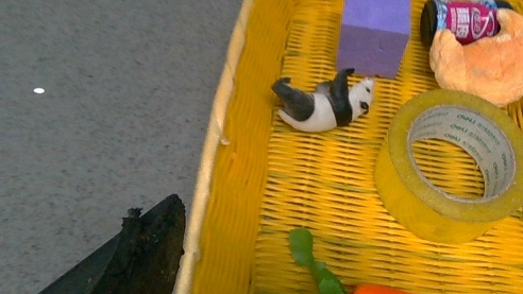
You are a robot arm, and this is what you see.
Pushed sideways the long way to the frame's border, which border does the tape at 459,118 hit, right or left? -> left
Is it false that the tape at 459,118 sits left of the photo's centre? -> yes
